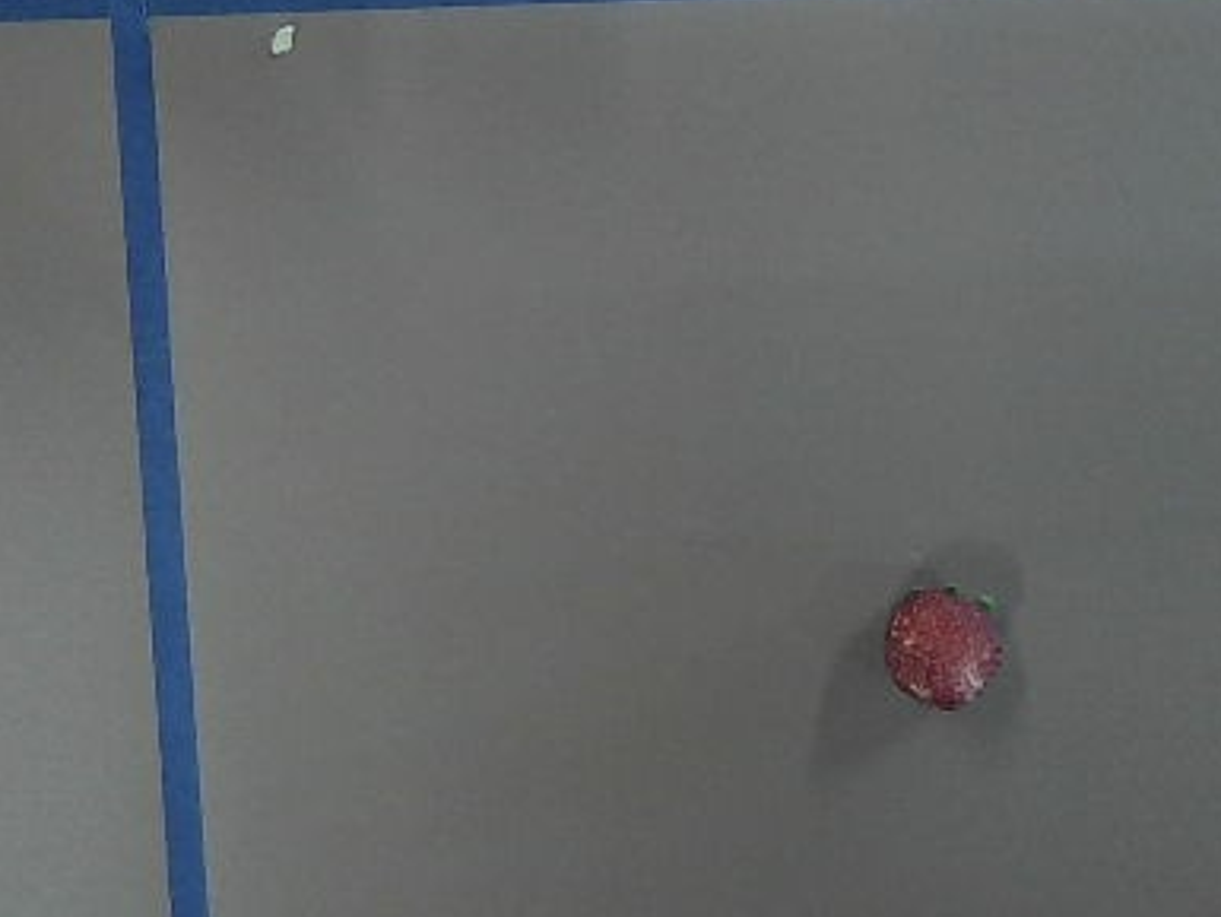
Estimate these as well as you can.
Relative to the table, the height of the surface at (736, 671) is 0 centimetres.
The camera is 39 centimetres above the table.
